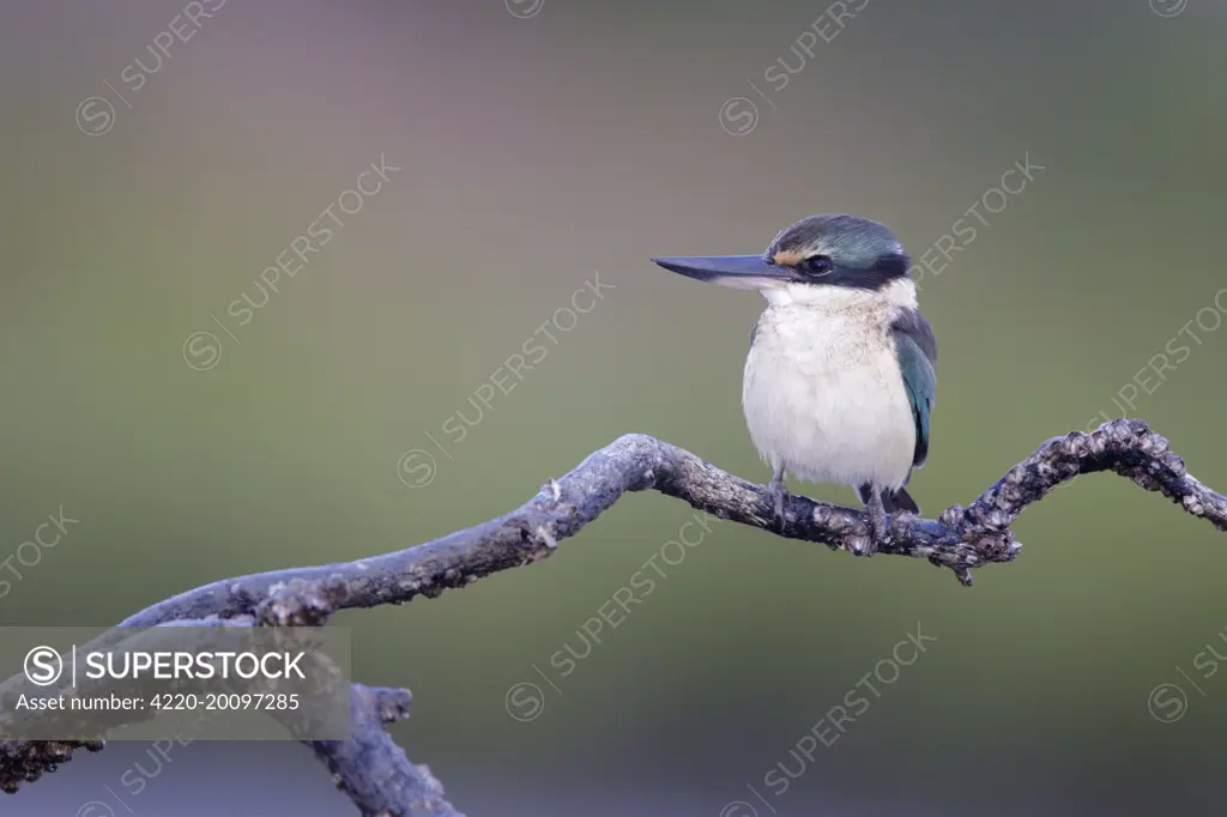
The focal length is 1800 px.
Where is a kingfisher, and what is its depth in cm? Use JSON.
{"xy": [833, 361], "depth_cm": 57.5}
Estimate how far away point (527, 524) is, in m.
0.397
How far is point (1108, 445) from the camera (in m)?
0.431
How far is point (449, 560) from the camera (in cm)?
39.5
